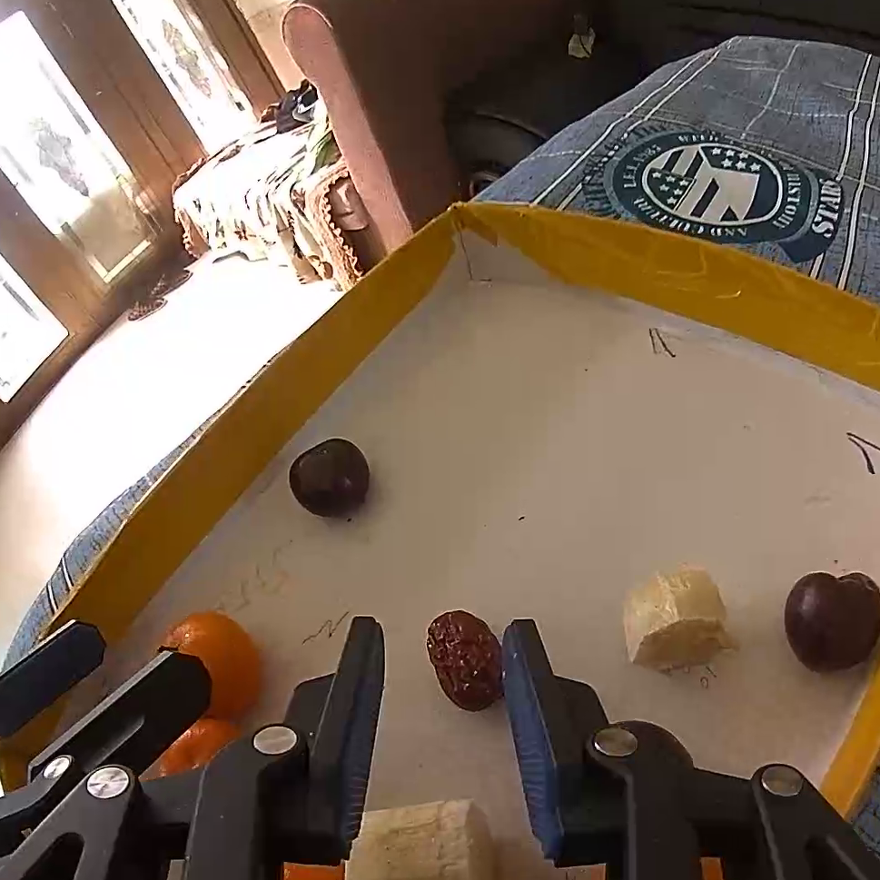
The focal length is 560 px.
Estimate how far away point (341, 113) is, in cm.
105.1
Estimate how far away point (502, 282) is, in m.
0.245
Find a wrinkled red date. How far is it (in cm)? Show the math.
Position in the image: (463, 647)
Opposite edges: (448, 611), (486, 707)
Span in the image = sqrt((486 - 448)^2 + (707 - 611)^2) = 103 px
Real span: about 3.0 cm
Distance = focal length * real span / span in the image = 560 * 3.0 / 103 = 16.3 cm
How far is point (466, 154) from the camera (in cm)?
116.1
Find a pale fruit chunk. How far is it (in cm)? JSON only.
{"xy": [423, 865], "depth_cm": 10.6}
